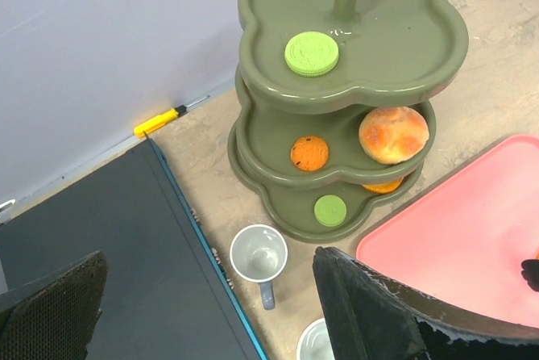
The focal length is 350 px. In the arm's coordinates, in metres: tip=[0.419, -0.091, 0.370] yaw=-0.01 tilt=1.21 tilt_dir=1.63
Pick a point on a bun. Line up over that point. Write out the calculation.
Bun: at (393, 128)
Spot straight below the gripper: (273, 305)
Offset right in the picture: about 0.136 m
Offset up in the picture: about 0.157 m
Picture right, in the arm's axes = (cos(yaw), sin(yaw)) = (cos(-0.01), sin(-0.01)) = (1.000, -0.010)
Picture up, in the arm's axes = (-sin(yaw), cos(yaw)) = (0.010, 1.000)
Move = offset right * picture right + offset up * picture up = 0.136 * (1.000, -0.010) + 0.157 * (0.010, 1.000) = (0.138, 0.156) m
Target = tip + move = (0.419, -0.091) + (0.138, 0.156) = (0.557, 0.065) m
Length of the move = sqrt(0.138^2 + 0.156^2) = 0.208 m
Already lined up (within 0.02 m)? 0.208 >= 0.02, so no
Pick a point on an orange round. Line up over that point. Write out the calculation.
Orange round: at (308, 151)
Spot straight below the gripper: (273, 305)
Offset right in the picture: about 0.052 m
Offset up in the picture: about 0.155 m
Picture right, in the arm's axes = (cos(yaw), sin(yaw)) = (cos(-0.01), sin(-0.01)) = (1.000, -0.010)
Picture up, in the arm's axes = (-sin(yaw), cos(yaw)) = (0.010, 1.000)
Move = offset right * picture right + offset up * picture up = 0.052 * (1.000, -0.010) + 0.155 * (0.010, 1.000) = (0.054, 0.154) m
Target = tip + move = (0.419, -0.091) + (0.054, 0.154) = (0.473, 0.063) m
Length of the move = sqrt(0.054^2 + 0.154^2) = 0.163 m
Already lined up (within 0.02 m)? 0.163 >= 0.02, so no
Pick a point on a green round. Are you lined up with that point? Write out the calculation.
Green round: at (329, 206)
Spot straight below the gripper: (273, 305)
Offset right in the picture: about 0.082 m
Offset up in the picture: about 0.136 m
Picture right, in the arm's axes = (cos(yaw), sin(yaw)) = (cos(-0.01), sin(-0.01)) = (1.000, -0.010)
Picture up, in the arm's axes = (-sin(yaw), cos(yaw)) = (0.010, 1.000)
Move = offset right * picture right + offset up * picture up = 0.082 * (1.000, -0.010) + 0.136 * (0.010, 1.000) = (0.083, 0.135) m
Target = tip + move = (0.419, -0.091) + (0.083, 0.135) = (0.502, 0.044) m
Length of the move = sqrt(0.083^2 + 0.135^2) = 0.158 m
Lined up (within 0.02 m)? 0.158 >= 0.02, so no
